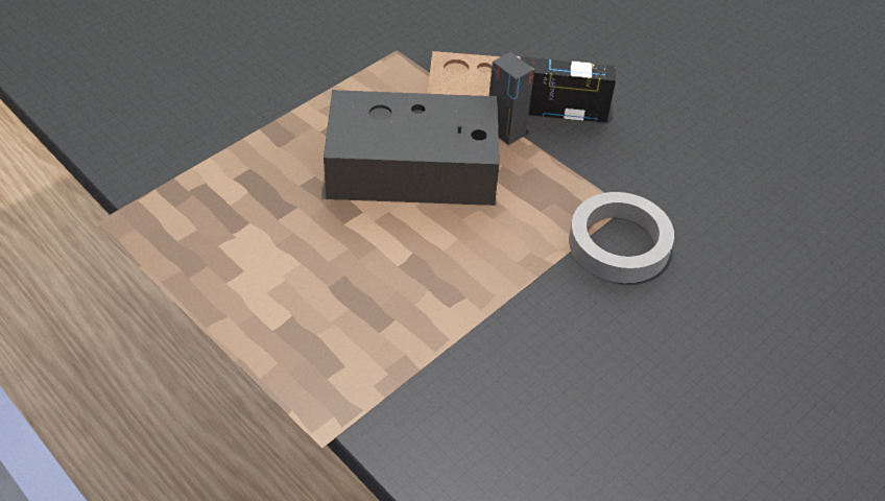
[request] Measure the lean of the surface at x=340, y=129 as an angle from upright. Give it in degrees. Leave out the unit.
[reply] 90
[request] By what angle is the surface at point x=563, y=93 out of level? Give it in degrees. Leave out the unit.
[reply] 90
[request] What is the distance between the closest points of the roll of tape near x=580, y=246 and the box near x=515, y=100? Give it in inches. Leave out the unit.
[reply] 5
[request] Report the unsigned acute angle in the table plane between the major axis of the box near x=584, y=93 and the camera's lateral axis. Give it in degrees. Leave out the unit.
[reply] 6
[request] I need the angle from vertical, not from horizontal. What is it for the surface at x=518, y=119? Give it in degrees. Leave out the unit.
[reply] 0
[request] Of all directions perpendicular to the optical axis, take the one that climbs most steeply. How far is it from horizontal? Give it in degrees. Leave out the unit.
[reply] 41
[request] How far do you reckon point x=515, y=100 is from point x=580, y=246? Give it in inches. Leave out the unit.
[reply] 7
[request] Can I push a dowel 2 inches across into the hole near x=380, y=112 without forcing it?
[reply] No.
